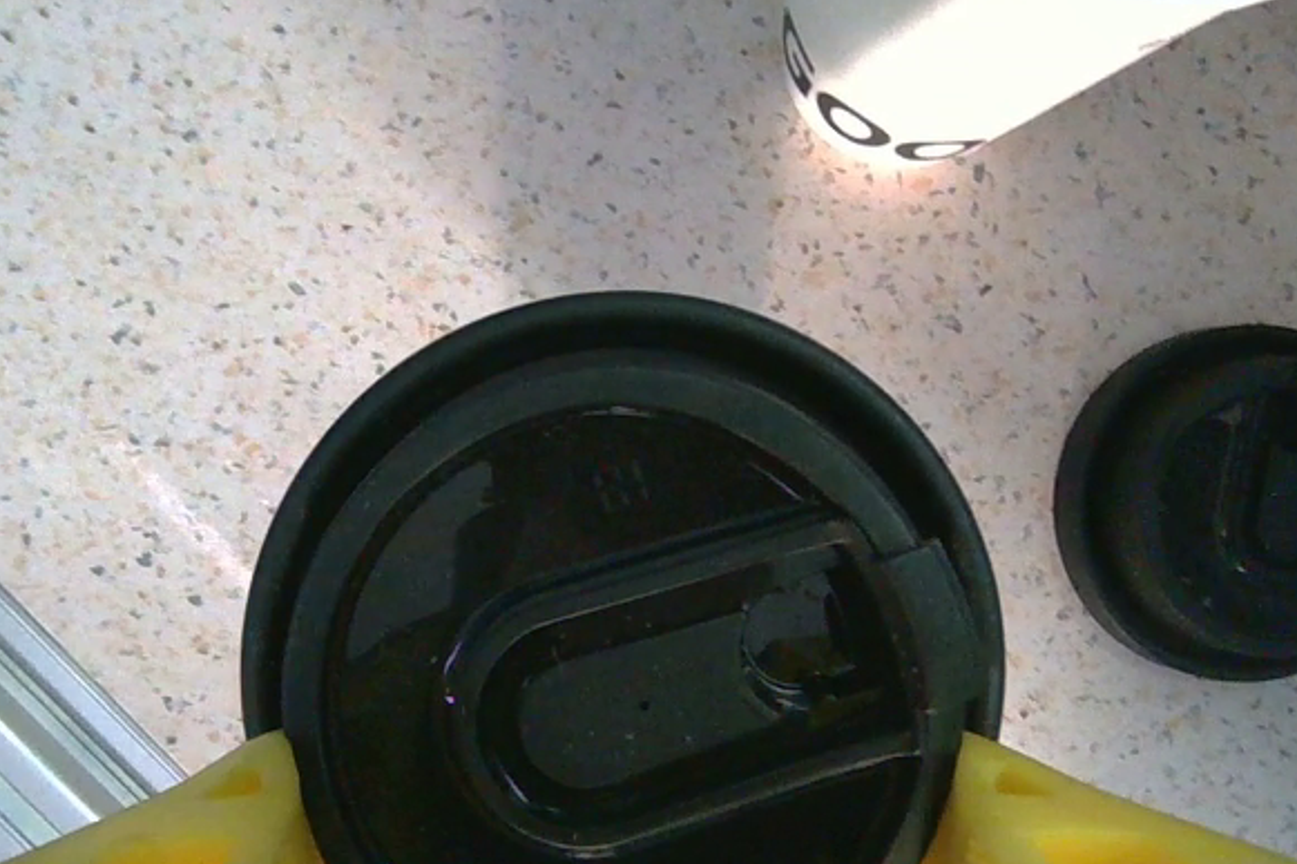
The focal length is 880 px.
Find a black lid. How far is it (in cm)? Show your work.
Location: (1193, 474)
Opposite edges: (1193, 333), (1193, 673)
Size in pixels = 673 − 333 = 340 px
True size ≈ 8.4 cm
Distance = focal length × true size / size in pixels = 880 × 8.4 / 340 = 21.7 cm
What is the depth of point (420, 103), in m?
0.220
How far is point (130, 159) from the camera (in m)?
0.221
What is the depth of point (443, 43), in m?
0.219
